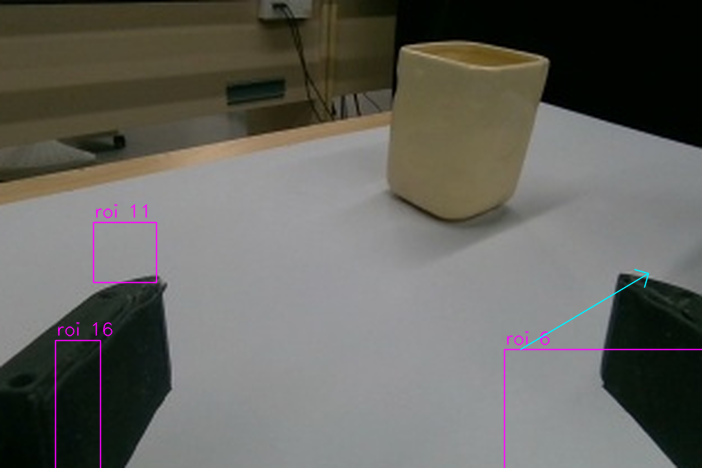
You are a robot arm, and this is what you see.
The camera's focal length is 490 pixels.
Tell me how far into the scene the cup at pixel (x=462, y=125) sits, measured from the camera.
Roughly 31.2 cm
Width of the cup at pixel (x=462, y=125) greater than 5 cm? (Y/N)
Y
